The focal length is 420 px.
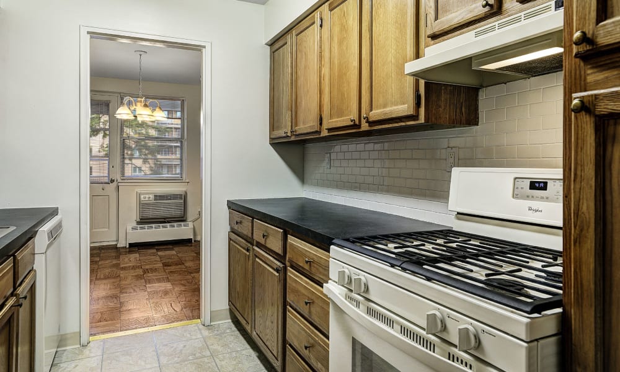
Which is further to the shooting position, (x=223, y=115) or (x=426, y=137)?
(x=223, y=115)

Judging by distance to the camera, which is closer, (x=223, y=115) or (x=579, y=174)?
(x=579, y=174)

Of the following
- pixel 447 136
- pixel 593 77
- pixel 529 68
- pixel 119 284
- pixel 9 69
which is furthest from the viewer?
pixel 119 284

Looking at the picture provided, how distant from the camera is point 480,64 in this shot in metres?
1.37

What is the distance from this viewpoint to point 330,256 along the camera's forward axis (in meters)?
1.53

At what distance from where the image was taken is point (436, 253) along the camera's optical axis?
4.19ft

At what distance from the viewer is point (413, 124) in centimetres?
176

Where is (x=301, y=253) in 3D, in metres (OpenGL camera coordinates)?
(-0.04, -0.30, -1.87)

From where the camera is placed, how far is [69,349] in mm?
2617

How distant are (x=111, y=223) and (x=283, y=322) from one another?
184 inches

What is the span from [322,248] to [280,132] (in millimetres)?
1538

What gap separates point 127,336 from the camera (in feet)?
9.14

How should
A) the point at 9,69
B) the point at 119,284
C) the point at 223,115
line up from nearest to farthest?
the point at 9,69 < the point at 223,115 < the point at 119,284

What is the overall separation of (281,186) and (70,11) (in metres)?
1.82

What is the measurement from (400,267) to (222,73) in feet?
7.74

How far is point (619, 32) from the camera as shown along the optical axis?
0.72 m

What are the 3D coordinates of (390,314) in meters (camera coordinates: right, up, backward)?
(0.22, -0.35, -1.13)

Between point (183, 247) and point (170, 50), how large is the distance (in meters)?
2.68

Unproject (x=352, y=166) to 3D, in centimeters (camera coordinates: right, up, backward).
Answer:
(28, 13, -275)

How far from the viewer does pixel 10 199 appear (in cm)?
251

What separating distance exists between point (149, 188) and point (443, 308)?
18.8 ft

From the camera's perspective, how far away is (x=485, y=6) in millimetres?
1332

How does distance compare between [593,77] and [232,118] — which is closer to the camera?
[593,77]
